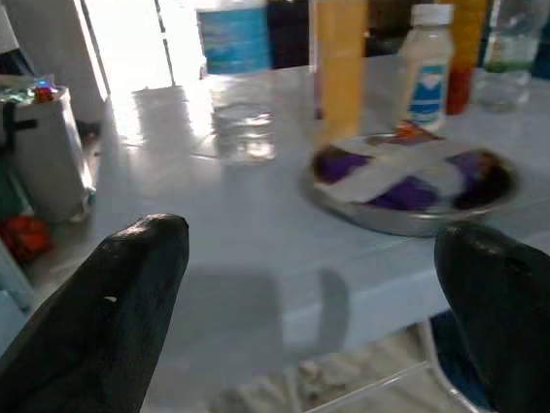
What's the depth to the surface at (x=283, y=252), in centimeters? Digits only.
26.9
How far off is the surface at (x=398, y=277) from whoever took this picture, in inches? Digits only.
9.3
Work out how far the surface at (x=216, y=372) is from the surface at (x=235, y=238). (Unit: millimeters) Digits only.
106
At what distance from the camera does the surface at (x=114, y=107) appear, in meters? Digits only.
0.658
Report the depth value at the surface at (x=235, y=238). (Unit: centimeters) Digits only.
28.7
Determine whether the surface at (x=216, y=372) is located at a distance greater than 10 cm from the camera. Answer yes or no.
Yes.
